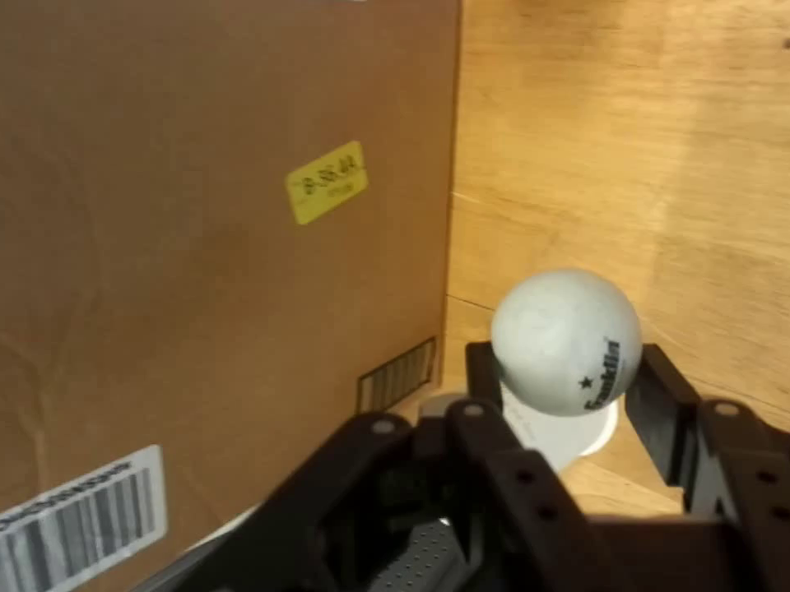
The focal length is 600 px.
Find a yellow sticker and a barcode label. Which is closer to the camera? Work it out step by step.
Yellow sticker: at (328, 182), depth ≈ 28.7 cm
Barcode label: at (50, 527), depth ≈ 22.6 cm
Comparison: 22.6 < 28.7
Closer: barcode label
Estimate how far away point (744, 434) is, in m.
0.12
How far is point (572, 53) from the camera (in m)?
0.31
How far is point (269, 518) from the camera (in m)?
0.09
